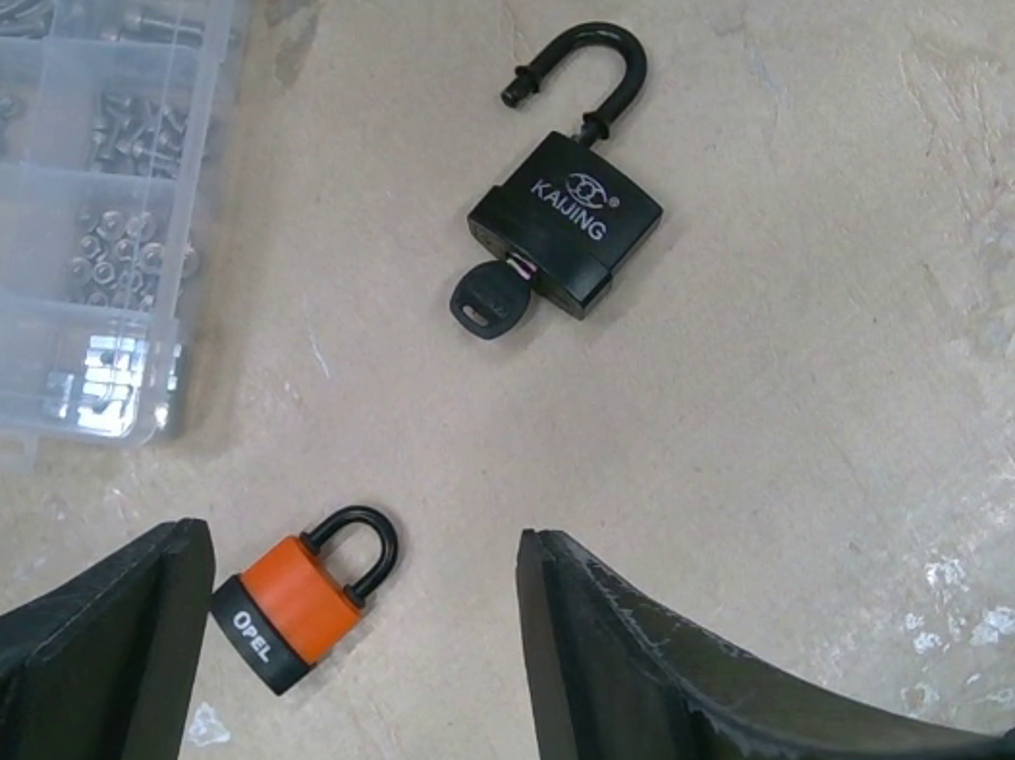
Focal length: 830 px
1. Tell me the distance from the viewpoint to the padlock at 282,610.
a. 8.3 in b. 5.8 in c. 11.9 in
c.
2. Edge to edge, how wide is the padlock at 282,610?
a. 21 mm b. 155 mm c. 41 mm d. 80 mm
c.
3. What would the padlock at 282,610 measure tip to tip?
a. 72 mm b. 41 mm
a.
